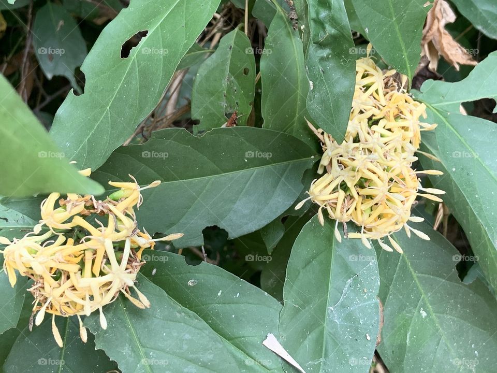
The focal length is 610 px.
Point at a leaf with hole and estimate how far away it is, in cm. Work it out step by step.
Position in the image: (213, 179)
Endpoints: (96, 179), (310, 165)
Size in the image = √((310 − 96)² + (179 − 165)²) = 214 px
Real size ≈ 12.5 cm
Depth = focal length × real size / size in the image = 610 × 12.5 / 214 = 35.6 cm
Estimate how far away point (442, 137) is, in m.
0.37
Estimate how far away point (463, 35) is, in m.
0.50
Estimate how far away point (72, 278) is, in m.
0.29
